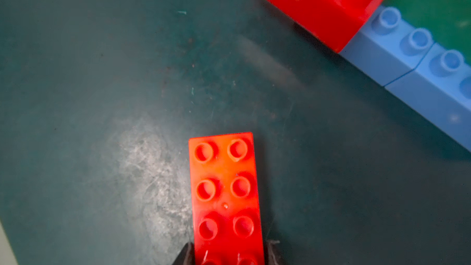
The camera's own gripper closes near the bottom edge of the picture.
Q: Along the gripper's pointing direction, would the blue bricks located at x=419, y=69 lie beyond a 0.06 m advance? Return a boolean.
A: false
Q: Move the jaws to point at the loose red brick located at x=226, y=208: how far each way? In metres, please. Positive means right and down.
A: 0.001, -0.027
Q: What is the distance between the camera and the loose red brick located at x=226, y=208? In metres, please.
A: 0.086
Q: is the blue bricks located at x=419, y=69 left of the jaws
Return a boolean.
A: false
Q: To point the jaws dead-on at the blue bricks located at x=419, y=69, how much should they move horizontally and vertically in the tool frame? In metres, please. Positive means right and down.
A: 0.094, -0.084
